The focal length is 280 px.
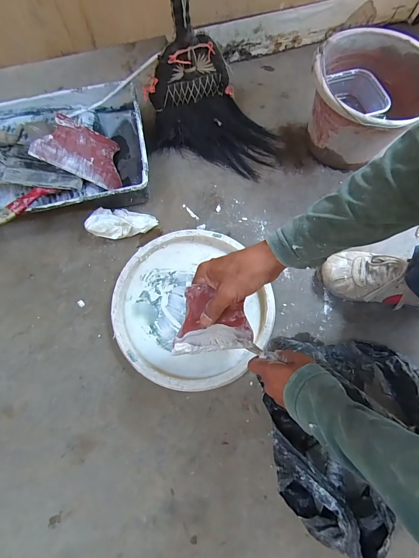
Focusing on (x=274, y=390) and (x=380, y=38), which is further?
(x=380, y=38)

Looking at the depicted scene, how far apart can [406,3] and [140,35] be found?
724mm

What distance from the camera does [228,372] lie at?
496 millimetres

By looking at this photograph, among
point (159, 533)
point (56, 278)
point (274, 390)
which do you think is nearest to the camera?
point (274, 390)

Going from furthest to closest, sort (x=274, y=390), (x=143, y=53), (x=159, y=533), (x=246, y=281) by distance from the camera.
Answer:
(x=143, y=53), (x=159, y=533), (x=274, y=390), (x=246, y=281)

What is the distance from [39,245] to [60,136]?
8.70 inches

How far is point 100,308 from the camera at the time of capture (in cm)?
54.2

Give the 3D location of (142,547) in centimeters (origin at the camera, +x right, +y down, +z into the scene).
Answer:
(-10.1, 40.3, 42.6)

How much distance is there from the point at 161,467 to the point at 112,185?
541 mm

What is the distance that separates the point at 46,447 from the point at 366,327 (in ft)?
1.974

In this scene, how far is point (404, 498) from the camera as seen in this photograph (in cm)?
24.9

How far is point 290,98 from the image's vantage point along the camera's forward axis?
718 millimetres

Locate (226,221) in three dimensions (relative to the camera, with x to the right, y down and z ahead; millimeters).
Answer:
(36, -121, 601)

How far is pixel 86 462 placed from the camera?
46.3cm

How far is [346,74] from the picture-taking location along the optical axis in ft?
1.838

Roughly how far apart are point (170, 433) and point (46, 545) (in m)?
0.231

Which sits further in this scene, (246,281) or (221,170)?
(221,170)

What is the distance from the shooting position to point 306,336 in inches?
20.90

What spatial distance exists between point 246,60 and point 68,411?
0.907 m

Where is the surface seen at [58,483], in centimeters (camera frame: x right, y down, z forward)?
(-24.2, 32.7, 45.3)

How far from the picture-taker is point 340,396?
1.046 ft

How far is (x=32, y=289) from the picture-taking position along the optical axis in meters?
0.550
